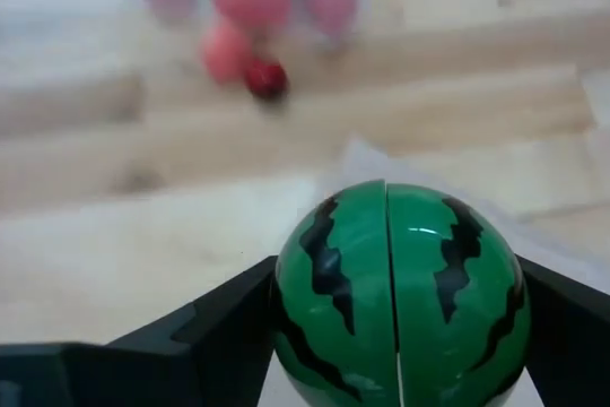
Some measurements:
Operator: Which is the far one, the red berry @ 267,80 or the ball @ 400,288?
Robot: The red berry.
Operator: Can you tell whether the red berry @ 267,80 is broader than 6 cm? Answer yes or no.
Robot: no
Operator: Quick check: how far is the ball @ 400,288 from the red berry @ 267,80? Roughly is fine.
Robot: roughly 16 cm
